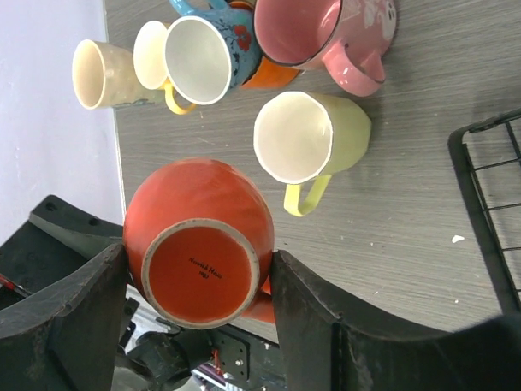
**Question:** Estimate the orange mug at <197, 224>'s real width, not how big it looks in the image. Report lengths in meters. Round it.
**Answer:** About 0.05 meters, judging by the image.

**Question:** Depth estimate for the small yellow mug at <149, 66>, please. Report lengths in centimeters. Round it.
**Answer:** It's roughly 48 centimeters from the lens.

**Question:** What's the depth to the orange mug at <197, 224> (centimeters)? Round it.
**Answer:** Looks like 12 centimeters.

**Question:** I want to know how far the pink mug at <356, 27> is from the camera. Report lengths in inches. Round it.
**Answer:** 12 inches or so.

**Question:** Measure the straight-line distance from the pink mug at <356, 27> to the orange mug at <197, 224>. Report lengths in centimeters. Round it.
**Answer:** Roughly 26 centimeters.

